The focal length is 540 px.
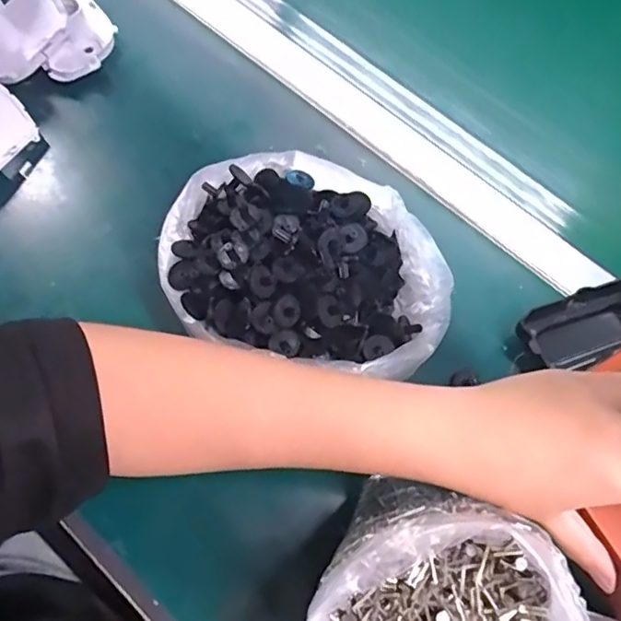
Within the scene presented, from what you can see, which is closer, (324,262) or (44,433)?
(44,433)

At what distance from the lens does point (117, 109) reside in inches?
17.78

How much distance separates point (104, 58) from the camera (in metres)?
0.465

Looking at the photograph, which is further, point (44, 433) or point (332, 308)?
point (332, 308)

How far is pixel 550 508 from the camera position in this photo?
0.263m

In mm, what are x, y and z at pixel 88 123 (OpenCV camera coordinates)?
(-182, -154, 446)

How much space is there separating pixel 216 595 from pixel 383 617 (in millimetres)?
116

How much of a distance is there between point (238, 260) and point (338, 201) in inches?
3.33

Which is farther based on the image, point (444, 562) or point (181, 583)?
point (181, 583)

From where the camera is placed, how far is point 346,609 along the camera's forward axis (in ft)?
0.822

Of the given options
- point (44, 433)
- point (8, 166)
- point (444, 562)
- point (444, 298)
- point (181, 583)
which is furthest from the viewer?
point (8, 166)

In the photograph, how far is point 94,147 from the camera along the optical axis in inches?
17.25

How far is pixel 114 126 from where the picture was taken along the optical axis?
44.7 cm

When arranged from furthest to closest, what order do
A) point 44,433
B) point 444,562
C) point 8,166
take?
1. point 8,166
2. point 444,562
3. point 44,433

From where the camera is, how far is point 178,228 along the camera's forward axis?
1.191 ft

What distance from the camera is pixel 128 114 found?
17.71 inches

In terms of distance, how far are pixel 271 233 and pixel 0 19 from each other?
0.276 m

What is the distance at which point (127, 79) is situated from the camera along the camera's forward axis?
46.4cm

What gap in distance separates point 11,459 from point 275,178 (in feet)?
0.788

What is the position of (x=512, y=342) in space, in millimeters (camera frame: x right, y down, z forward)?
(146, 23, 391)

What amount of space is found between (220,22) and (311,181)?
102.4cm

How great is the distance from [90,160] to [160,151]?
0.187 ft

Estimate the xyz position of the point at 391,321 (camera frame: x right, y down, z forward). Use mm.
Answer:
(54, 7, 365)
